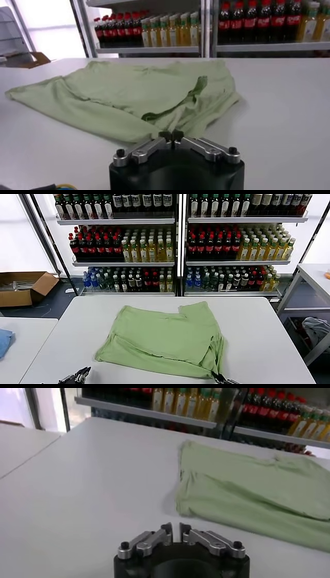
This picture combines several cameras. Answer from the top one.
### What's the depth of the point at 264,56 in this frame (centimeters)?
Approximately 118.6 cm.

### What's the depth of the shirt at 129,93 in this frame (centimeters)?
Approximately 42.5 cm.

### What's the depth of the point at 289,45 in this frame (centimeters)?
Approximately 93.6 cm.

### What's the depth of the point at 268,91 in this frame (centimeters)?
Approximately 36.9 cm.

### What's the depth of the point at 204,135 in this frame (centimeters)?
Approximately 27.4 cm.

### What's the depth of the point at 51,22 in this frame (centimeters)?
Approximately 234.6 cm.

